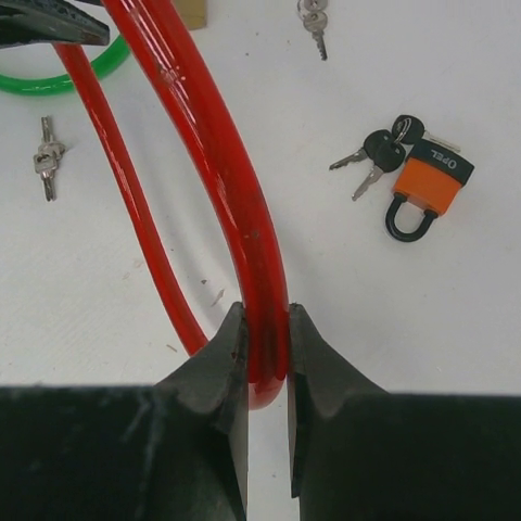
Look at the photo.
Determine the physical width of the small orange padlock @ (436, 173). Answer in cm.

4.1 cm

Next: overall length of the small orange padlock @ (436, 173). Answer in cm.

7.3 cm

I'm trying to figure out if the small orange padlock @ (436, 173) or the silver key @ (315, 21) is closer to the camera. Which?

The small orange padlock

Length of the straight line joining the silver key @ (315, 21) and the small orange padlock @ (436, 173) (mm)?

165 mm

